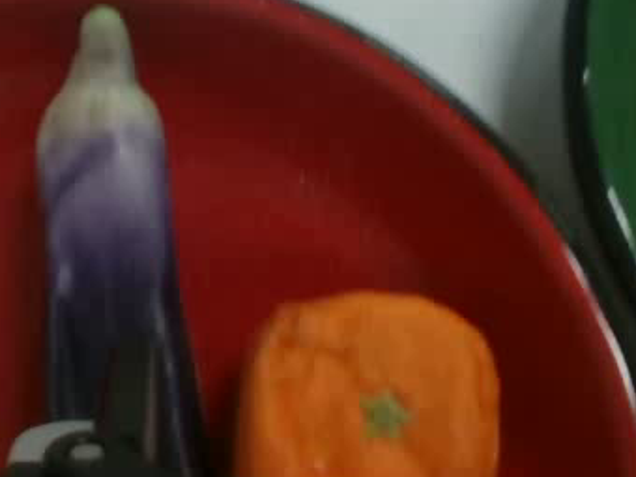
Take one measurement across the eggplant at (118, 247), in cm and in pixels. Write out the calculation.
Real span ~ 2.7 cm
Opposite edges: (48, 257), (172, 241)
Apparent span = sqrt((172 - 48)**2 + (257 - 241)**2) = 125 px
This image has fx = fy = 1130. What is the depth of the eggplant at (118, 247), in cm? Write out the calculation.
Distance = focal length * real span / apparent span = 1130 * 2.7 / 125 = 24.4 cm
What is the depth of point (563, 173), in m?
0.273
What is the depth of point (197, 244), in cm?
27.3
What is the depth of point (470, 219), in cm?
24.7
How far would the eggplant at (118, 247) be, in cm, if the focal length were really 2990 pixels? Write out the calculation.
Distance = focal length * real span / apparent span = 2990 * 2.7 / 125 = 64.6 cm
